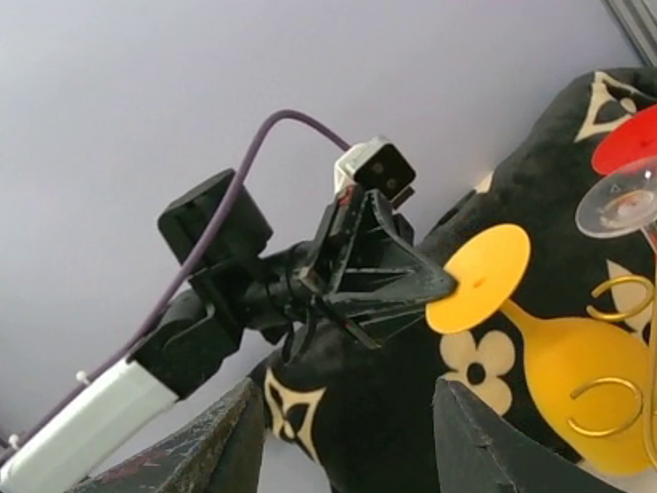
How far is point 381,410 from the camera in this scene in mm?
711

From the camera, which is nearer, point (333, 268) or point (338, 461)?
point (333, 268)

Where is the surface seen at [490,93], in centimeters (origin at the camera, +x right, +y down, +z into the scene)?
(21.1, -19.7, 82.4)

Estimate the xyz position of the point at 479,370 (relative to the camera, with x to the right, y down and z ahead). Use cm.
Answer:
(16.5, 13.5, 67.0)

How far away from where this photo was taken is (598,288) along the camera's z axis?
2.066 feet

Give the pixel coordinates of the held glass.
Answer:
[593, 379]

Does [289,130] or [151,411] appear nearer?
[151,411]

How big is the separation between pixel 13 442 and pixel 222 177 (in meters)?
0.314

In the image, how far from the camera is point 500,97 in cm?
82.6

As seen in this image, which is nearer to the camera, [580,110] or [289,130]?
[580,110]

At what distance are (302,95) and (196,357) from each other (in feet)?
1.384

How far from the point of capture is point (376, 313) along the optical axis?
40.4 centimetres

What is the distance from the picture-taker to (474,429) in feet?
0.341

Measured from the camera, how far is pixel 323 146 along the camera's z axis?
82.4cm

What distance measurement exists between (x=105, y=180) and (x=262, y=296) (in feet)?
1.376

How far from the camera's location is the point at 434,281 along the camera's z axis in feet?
1.237

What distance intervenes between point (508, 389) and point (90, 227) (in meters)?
0.551

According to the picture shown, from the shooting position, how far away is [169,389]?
50.7 cm
